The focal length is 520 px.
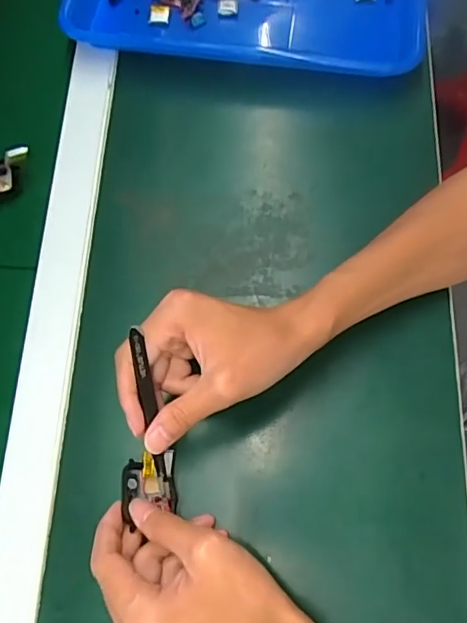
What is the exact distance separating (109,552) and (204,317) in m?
0.152

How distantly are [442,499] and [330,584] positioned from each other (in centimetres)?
10.1

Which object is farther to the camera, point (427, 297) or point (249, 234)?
point (249, 234)

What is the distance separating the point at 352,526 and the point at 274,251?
227mm

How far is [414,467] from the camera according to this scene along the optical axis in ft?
1.179

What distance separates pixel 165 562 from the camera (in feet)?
1.058

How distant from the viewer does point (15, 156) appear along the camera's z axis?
1.548 ft

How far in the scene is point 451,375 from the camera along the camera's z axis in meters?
0.389

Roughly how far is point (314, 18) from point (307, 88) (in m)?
0.075

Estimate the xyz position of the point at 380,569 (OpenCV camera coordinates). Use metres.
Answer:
(0.103, 0.182, 0.335)

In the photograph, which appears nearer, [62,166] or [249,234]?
[249,234]

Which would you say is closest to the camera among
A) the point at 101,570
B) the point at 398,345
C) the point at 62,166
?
the point at 101,570

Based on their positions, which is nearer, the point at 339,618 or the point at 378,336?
the point at 339,618

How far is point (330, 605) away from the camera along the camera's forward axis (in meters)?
0.327

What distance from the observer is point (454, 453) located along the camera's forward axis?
0.362 meters

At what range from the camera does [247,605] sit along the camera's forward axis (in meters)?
0.269

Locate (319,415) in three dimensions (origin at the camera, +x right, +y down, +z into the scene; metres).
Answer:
(0.067, 0.082, 0.383)

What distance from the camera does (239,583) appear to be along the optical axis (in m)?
0.275

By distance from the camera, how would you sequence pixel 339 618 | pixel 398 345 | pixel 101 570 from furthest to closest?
1. pixel 398 345
2. pixel 339 618
3. pixel 101 570

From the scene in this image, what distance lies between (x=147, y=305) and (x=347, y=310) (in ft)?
0.536

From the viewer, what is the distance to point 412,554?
1.102 feet

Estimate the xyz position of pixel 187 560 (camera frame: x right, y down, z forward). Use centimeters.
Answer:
(-2.7, 14.6, 28.6)

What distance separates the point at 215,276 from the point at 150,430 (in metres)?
0.155
